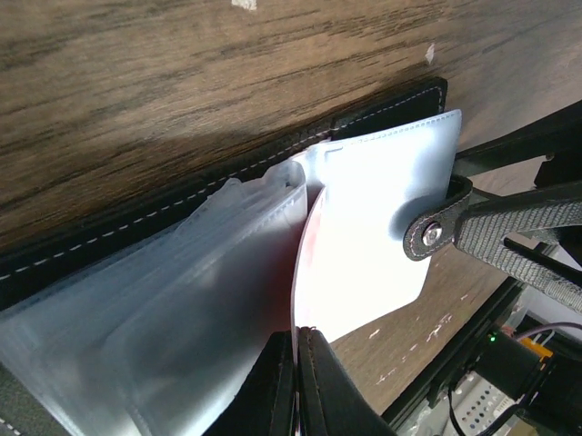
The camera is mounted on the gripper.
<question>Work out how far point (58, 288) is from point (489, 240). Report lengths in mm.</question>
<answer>around 125 millimetres</answer>
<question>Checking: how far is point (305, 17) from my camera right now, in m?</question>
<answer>around 0.082 metres</answer>
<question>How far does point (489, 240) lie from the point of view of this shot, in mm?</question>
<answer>around 121 millimetres</answer>
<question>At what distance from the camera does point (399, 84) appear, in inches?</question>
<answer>around 4.6 inches</answer>
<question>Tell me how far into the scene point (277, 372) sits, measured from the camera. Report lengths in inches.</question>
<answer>around 2.7 inches</answer>
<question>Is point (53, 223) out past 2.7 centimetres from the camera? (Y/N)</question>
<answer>Y</answer>
